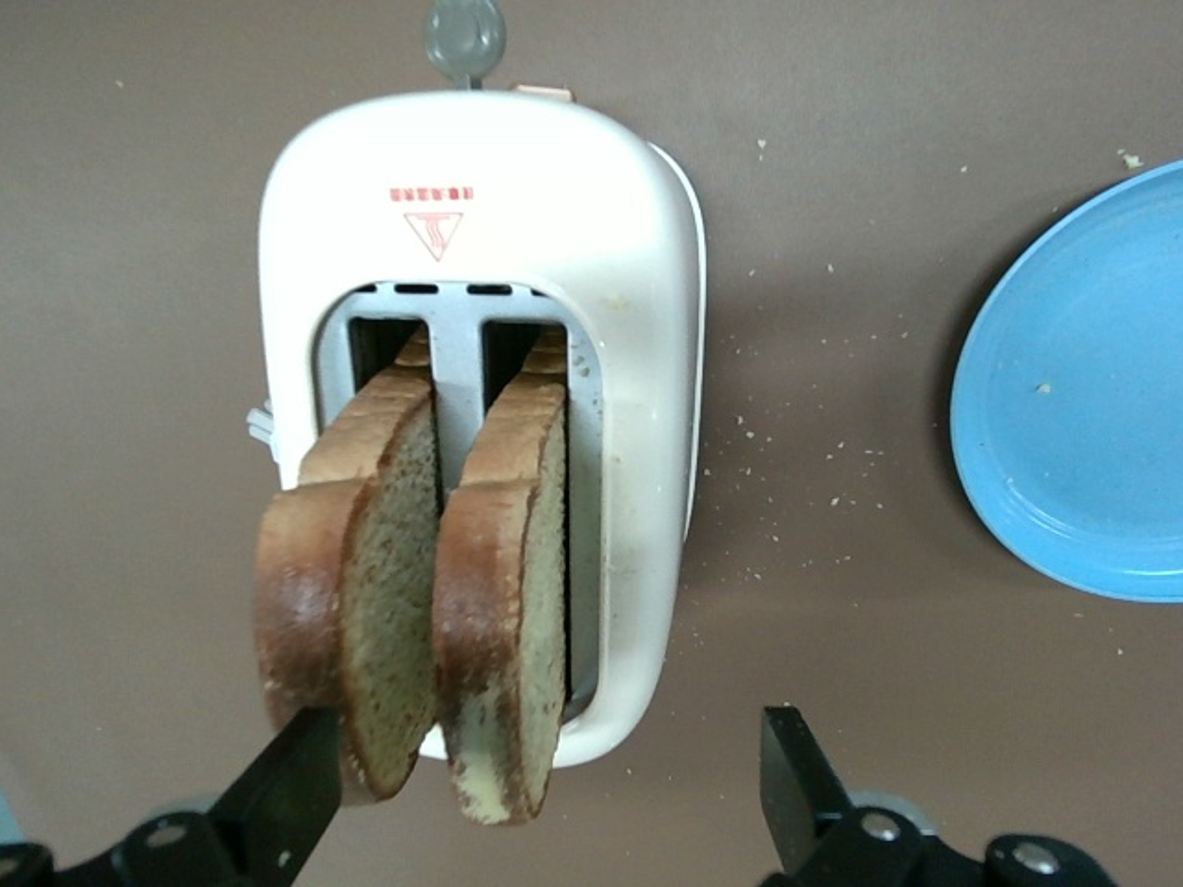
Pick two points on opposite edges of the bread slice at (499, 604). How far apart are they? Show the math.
Physical size ≈ 10.8 cm
Edges: (499, 396), (499, 823)
Apparent size = 823 − 396 = 427 px
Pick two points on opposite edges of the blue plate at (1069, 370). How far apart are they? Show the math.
Physical size ≈ 16.9 cm
Edges: (1067, 217), (1067, 583)
Apparent size = 583 − 217 = 366 px
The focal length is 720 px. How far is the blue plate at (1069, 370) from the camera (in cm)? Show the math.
Depth = focal length × physical size ÷ apparent size = 720 × 16.9 ÷ 366 = 33.2 cm
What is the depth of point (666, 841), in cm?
45.5
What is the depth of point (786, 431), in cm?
36.2
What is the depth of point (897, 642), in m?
0.389
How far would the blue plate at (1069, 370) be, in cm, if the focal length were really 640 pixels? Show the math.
Depth = focal length × physical size ÷ apparent size = 640 × 16.9 ÷ 366 = 29.6 cm
